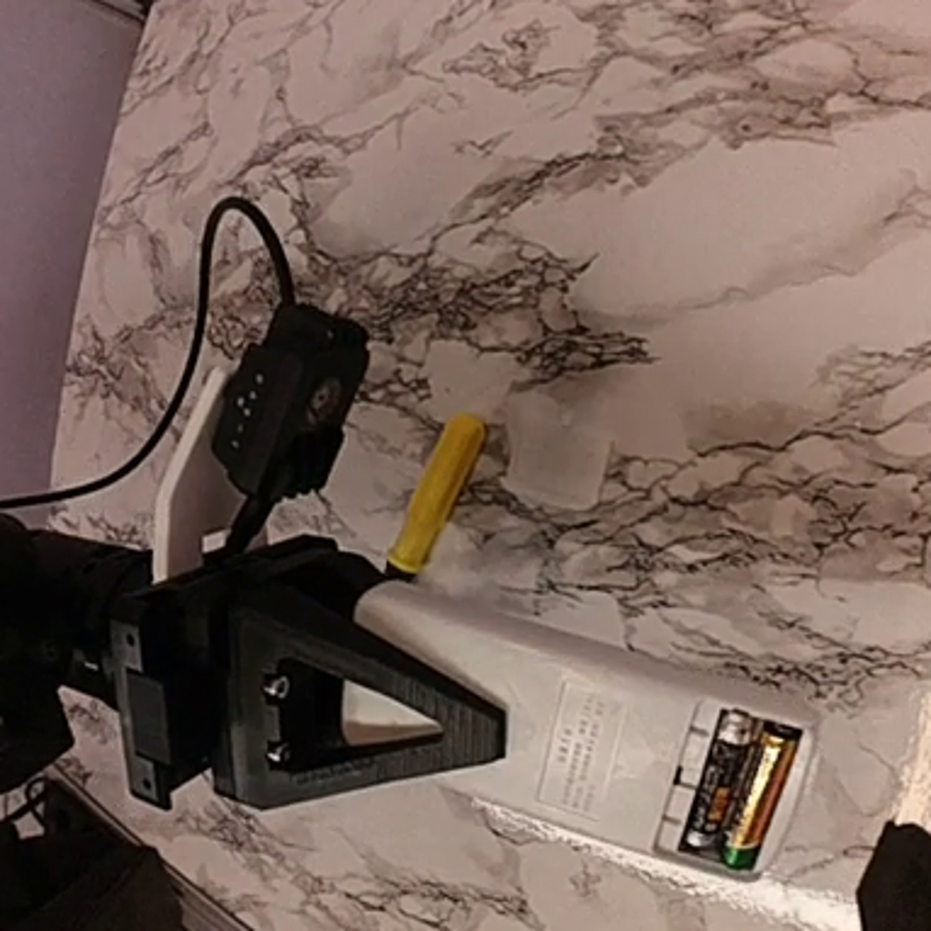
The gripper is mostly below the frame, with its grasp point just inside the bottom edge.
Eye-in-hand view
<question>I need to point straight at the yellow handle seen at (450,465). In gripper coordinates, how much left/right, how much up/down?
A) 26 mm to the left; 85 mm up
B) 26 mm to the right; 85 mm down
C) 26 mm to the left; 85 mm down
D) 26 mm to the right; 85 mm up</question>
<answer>C)</answer>
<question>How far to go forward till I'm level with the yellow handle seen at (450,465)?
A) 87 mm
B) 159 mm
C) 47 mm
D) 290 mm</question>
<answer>D)</answer>
